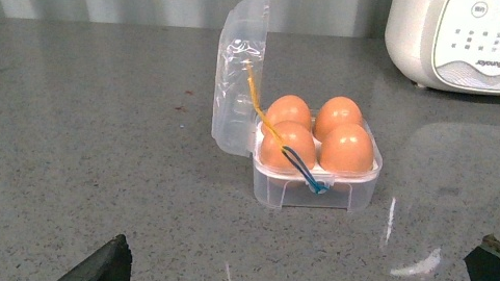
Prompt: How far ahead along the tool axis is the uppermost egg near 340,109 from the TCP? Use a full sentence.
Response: Projected onto the approach axis, the distance from the fingertips to the uppermost egg near 340,109 comes to 24.9 centimeters.

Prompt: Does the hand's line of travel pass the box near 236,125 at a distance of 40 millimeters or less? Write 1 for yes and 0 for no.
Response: 0

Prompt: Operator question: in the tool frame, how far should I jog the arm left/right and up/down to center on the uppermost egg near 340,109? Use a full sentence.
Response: The sideways and vertical offset from the gripper's axis to the uppermost egg near 340,109 is 5.7 centimeters to the right and 6.7 centimeters down.

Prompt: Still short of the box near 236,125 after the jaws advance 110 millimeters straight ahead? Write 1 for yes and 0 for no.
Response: 1

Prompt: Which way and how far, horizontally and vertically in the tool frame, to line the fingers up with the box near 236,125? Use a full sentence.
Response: The in-plane displacement from the gripper axis to the box near 236,125 amounts to 2.7 centimeters to the left and 5.7 centimeters down.

